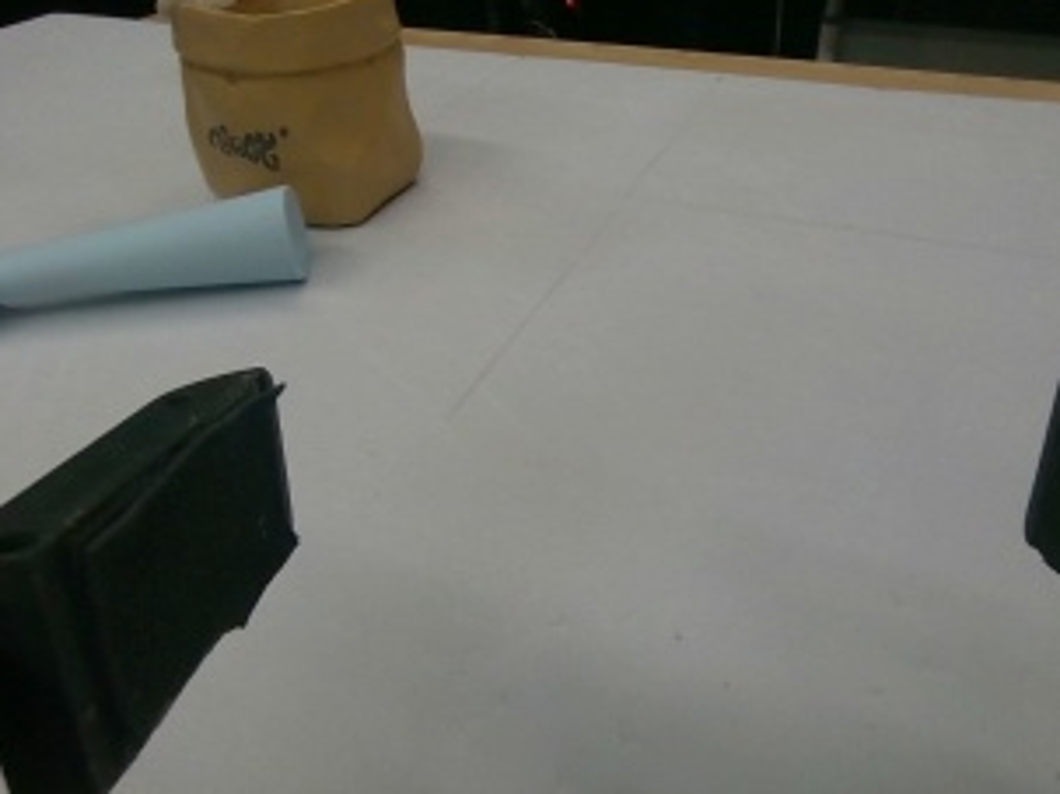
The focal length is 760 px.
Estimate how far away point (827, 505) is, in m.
0.173
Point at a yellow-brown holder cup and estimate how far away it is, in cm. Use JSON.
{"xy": [292, 57], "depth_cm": 24.5}
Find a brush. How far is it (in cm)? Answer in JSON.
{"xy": [232, 243], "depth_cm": 24.0}
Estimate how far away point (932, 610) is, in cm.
15.1
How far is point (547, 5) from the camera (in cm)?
183.3
